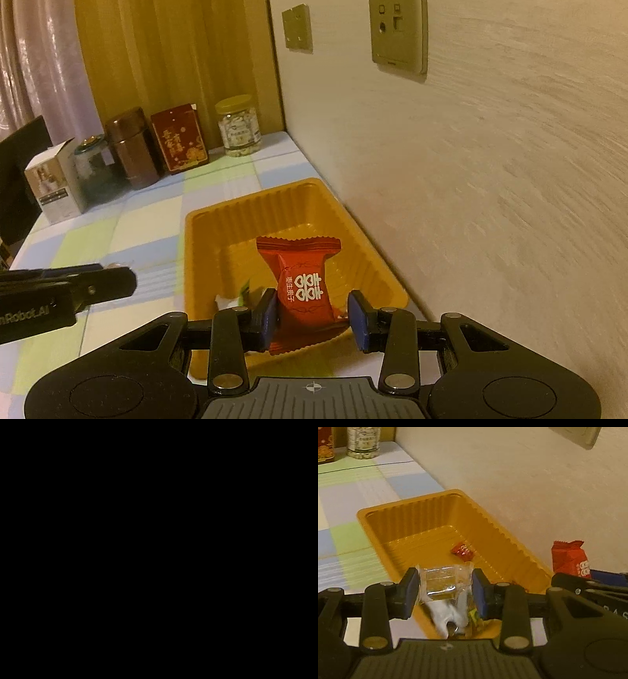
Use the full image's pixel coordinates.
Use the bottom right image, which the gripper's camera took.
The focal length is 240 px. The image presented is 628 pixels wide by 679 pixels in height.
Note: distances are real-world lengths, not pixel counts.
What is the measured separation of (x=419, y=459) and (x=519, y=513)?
1.190 feet

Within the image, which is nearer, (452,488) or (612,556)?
(612,556)

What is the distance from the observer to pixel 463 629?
0.289m

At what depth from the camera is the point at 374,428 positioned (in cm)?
54.1

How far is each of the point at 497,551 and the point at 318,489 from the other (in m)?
0.412

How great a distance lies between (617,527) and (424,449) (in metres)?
0.515

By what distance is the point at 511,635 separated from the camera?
71mm

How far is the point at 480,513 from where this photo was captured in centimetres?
42.8

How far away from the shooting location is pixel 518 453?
15.11 inches

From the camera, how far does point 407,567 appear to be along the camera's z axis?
1.243 ft

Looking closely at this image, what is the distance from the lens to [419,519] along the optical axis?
0.426 meters

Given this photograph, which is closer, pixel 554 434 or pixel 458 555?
pixel 554 434

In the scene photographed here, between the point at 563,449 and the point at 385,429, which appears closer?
the point at 563,449

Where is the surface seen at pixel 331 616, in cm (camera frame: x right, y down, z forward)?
(-4.8, 2.4, 7.3)

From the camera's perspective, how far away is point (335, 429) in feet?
1.800

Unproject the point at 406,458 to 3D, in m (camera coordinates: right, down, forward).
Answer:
(-0.191, -0.271, 0.639)

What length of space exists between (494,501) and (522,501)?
2.73 inches
